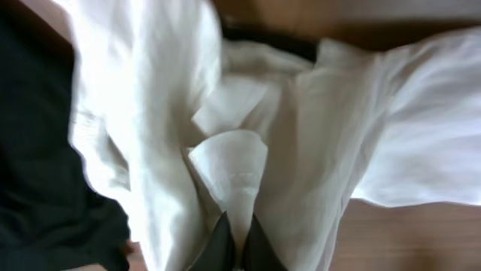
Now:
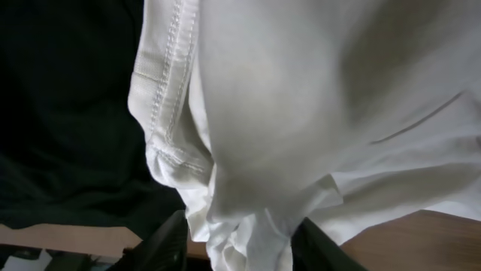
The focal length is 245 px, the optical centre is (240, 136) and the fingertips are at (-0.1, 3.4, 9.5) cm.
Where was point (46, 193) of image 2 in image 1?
[17, 236]
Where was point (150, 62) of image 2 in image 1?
[83, 115]
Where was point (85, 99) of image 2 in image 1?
[47, 147]
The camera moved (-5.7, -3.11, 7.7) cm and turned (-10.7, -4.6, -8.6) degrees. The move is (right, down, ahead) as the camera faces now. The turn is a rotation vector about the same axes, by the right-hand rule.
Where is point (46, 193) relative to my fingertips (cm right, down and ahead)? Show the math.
Same point in image 1: (17, 236)
Lens distortion: small
With the camera's turn undone = (17, 236) rotated by (10.7, 4.6, 8.6) degrees = (51, 153)
Shift in y = 153 - 193 = -40 px
Pixels from centre = 153 - 136 = 17 px
Depth = (focal length · move down - pixels from centre · move ahead) / shift = (245 · (-3.11) - 17 · 7.7) / (-40) = (-761.95 - 130.9) / (-40) = -892.85 / (-40) = 22.3 cm
Right of the camera ≈ -17.9 cm
Down from the camera ≈ 5.3 cm
Offset = (right, down, depth) - fingertips = (-17.9, 5.3, 22.3) - (-0.1, 3.4, 9.5) = (-17.8, 1.9, 12.8) cm
Between the fingers? no
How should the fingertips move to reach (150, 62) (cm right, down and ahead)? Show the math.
Same point in image 1: (83, 115)
Lens distortion: small, but there's too little parallax to triangulate reliably
Depth ≈ 9.7 cm
Right of the camera = (x - centre x) · depth / focal length = (150 - 240) · 9.7 / 245 = -3.6 cm
Down from the camera = (y - centre y) · depth / focal length = (62 - 136) · 9.7 / 245 = -2.9 cm
Offset = (right, down, depth) - fingertips = (-3.6, -2.9, 9.7) - (-0.1, 3.4, 9.5) = (-3.5, -6.3, 0.2) cm
Between the fingers? no
